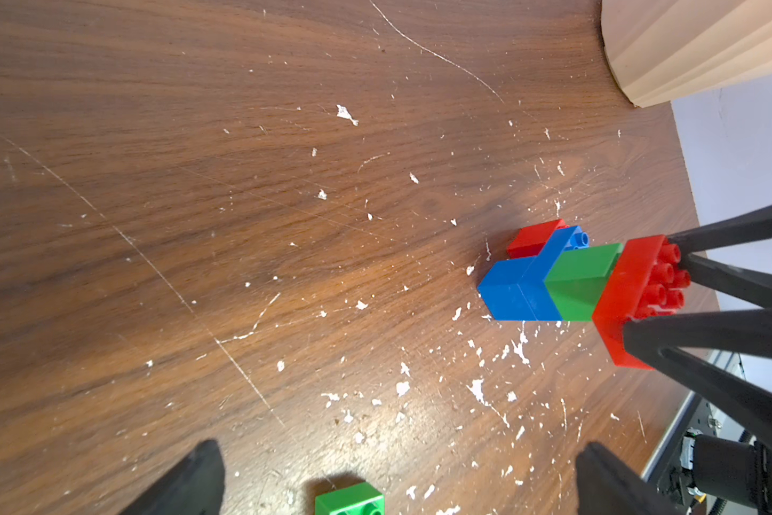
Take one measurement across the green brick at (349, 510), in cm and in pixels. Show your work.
True span ≈ 3.5 cm
Edges: (315, 510), (383, 510)
Span in the image = 383 − 315 = 68 px
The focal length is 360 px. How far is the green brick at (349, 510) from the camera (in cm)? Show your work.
Distance = focal length × true span / span in the image = 360 × 3.5 / 68 = 18.5 cm
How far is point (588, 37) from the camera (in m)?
0.435
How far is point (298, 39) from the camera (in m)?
0.217
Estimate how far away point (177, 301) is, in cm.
16.6
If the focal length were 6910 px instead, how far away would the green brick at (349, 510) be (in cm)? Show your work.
Distance = focal length × true span / span in the image = 6910 × 3.5 / 68 = 355.7 cm
